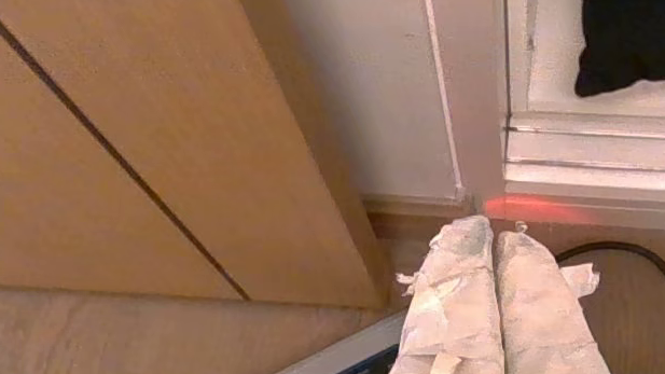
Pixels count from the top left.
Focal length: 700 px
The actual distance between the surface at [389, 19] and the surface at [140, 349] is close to 512 mm.
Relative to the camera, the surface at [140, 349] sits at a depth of 860 mm.
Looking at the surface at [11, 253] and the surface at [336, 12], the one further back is the surface at [11, 253].
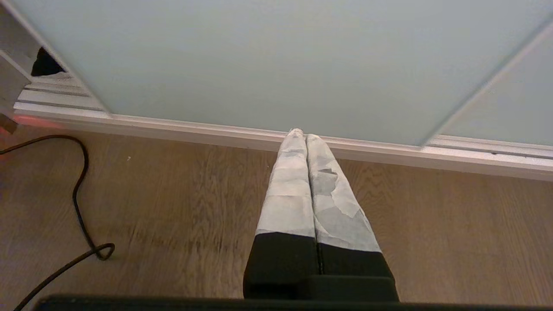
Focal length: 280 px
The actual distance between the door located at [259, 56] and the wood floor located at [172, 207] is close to 470 mm.
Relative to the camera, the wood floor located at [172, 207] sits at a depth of 742 mm.
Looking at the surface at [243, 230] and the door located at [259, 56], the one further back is the surface at [243, 230].
